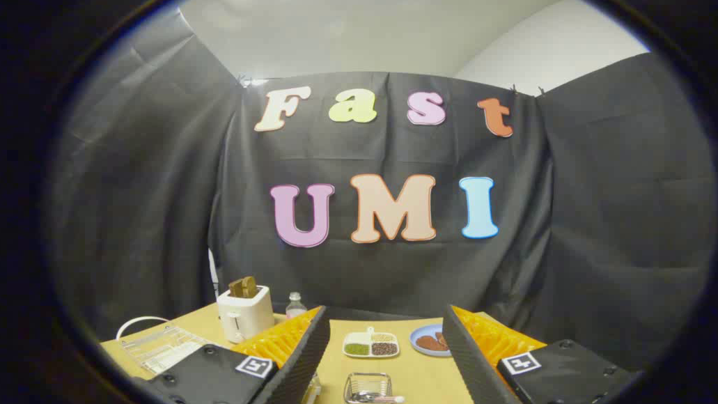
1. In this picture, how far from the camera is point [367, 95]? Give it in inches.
About 45.6in.
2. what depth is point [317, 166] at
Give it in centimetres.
The camera is 106.3cm from point [317, 166].
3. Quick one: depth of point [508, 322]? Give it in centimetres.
It's about 72.4cm away.
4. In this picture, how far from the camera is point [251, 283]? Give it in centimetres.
Around 62.6cm.
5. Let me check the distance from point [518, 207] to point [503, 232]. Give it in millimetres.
Somewhere around 158mm.
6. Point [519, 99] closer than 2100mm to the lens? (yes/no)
yes
